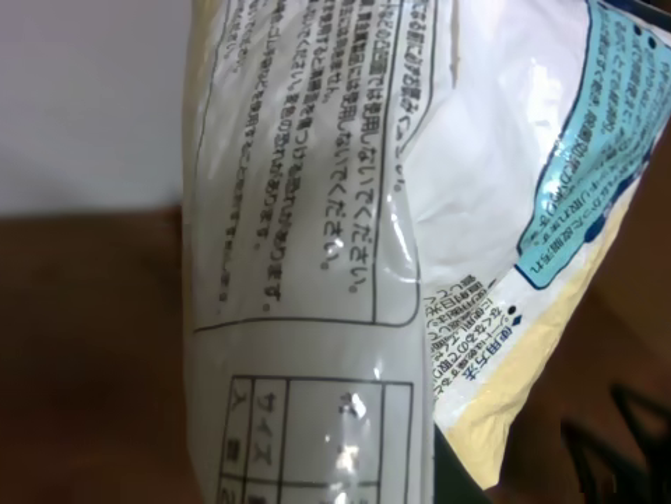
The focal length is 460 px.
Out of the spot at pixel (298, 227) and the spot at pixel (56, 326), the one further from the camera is the spot at pixel (56, 326).
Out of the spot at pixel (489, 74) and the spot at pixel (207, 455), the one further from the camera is the spot at pixel (489, 74).
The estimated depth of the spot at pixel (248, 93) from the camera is 8 cm.
